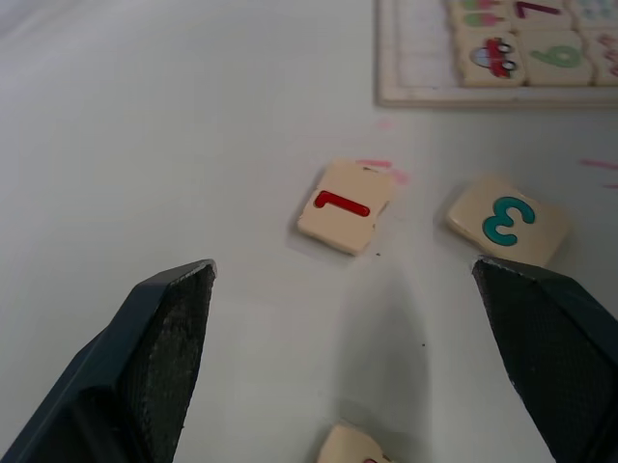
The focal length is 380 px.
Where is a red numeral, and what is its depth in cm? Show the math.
Location: (324, 197)
Edges: (316, 198), (369, 208)
Size in the image = √((369 − 316)² + (208 − 198)²) = 54 px
Physical size ≈ 2.0 cm
Depth = focal length × physical size ÷ size in the image = 380 × 2.0 ÷ 54 = 14.1 cm
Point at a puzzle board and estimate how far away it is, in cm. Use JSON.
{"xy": [419, 74], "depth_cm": 17.8}
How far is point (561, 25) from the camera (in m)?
0.182
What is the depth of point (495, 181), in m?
0.145
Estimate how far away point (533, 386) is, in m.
0.077
